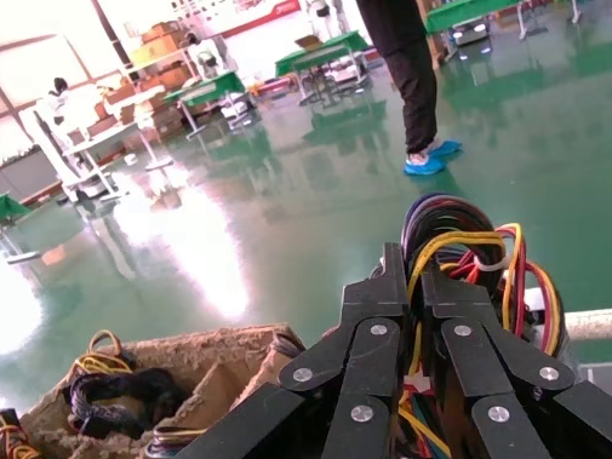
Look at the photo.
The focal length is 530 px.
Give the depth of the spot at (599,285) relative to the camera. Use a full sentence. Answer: The camera sees the spot at (599,285) at a depth of 1.84 meters.
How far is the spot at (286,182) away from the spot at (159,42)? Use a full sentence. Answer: distance from the spot at (286,182) to the spot at (159,42) is roughly 3.67 meters
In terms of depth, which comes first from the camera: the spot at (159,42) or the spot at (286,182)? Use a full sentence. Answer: In the comparison between the spot at (159,42) and the spot at (286,182), the closer to the camera is the spot at (286,182).
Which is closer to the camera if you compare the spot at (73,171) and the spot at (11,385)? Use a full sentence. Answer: In the depth comparison of the spot at (73,171) and the spot at (11,385), the closer one is the spot at (11,385).
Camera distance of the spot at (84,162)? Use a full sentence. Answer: The distance from the camera to the spot at (84,162) is 6.52 meters.
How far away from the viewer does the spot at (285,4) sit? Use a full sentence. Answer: The estimated depth of the spot at (285,4) from the camera is 6.53 meters.
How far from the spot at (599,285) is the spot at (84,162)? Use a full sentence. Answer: The vector from the spot at (84,162) to the spot at (599,285) has a length of 6.00 meters.
